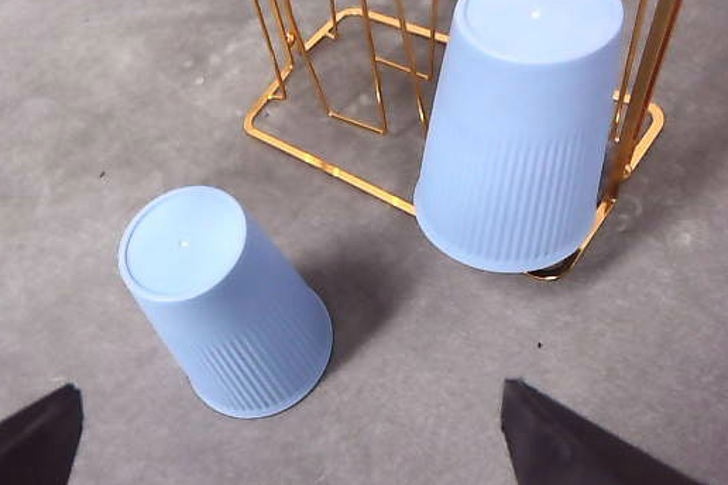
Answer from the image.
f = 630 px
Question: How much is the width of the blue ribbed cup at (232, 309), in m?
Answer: 0.064 meters

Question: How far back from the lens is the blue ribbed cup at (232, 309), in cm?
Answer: 25.7 centimeters

